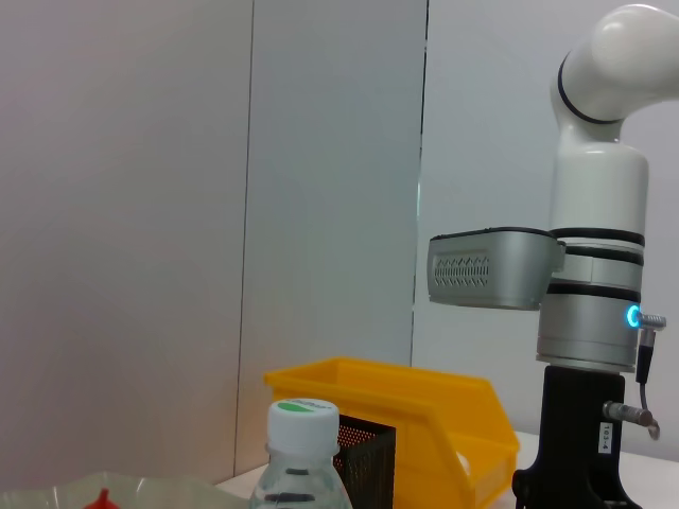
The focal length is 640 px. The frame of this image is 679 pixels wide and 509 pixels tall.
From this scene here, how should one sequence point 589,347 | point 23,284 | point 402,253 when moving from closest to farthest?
point 589,347, point 23,284, point 402,253

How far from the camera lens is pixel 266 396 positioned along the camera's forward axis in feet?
2.40

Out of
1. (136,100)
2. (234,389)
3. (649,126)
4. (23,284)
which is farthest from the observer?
(649,126)

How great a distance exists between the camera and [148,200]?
58.1 cm

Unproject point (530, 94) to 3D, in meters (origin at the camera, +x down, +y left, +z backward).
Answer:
(-0.234, -0.285, -0.936)

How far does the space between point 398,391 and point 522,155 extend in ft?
1.42

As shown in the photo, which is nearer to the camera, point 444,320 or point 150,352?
point 150,352

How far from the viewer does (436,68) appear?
3.303 ft

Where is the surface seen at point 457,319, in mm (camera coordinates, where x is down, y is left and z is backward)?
(96, -192, -993)

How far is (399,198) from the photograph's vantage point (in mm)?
969

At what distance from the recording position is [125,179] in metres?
0.56

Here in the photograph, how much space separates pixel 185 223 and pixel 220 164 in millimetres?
76

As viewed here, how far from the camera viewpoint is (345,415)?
0.60m

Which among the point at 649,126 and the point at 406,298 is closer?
the point at 649,126

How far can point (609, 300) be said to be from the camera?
43.0cm

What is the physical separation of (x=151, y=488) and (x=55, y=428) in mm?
89

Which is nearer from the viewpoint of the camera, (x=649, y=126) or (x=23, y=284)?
(x=23, y=284)

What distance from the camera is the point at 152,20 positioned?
57.7 centimetres

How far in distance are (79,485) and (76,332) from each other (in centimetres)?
12.0

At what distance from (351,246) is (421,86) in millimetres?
313

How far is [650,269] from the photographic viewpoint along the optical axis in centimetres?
86.4

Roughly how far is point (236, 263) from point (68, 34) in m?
0.27

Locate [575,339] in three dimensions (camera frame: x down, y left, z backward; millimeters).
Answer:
(55, -161, -432)
